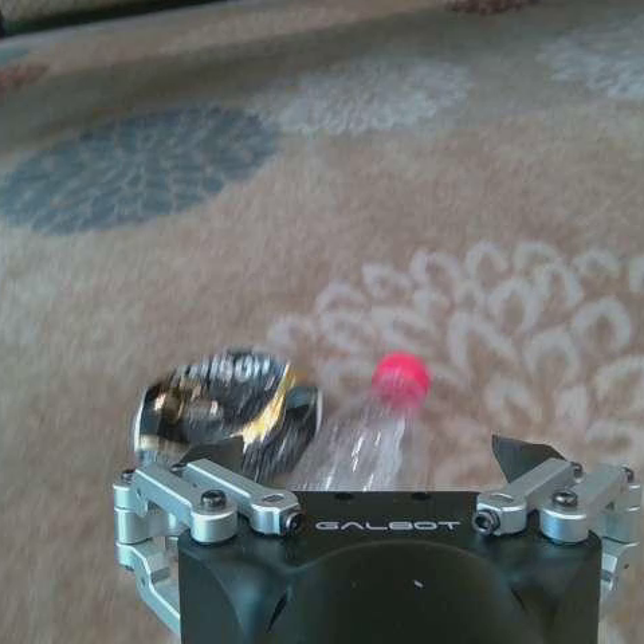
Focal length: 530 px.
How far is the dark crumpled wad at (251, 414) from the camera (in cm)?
29.6
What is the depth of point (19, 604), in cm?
26.2
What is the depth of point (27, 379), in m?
0.390
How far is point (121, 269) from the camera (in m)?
0.492
